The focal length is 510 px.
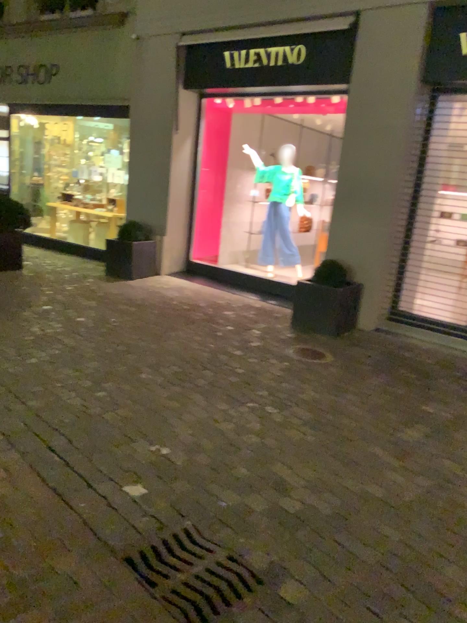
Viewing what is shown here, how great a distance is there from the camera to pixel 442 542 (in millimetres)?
2207

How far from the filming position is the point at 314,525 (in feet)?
7.35

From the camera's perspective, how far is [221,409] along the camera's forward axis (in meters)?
3.25

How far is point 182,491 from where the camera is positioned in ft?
7.86

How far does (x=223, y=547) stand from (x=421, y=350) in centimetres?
341

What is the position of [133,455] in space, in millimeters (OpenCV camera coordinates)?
(-508, 773, 2646)

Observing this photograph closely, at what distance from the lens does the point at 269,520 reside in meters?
2.26

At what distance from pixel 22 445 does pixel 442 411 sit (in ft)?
8.79

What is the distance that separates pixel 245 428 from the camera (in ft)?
9.93

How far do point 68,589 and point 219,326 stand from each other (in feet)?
10.9

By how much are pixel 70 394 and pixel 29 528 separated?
129 centimetres

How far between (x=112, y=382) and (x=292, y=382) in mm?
1295

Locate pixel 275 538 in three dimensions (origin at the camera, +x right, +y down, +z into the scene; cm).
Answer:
(18, 97, 215)

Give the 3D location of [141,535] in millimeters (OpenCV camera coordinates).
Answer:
(-372, 936, 2090)

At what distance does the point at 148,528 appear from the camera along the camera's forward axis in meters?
2.14

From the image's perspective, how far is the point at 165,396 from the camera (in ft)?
11.0

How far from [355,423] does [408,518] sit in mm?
911

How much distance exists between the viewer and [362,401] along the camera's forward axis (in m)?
3.57
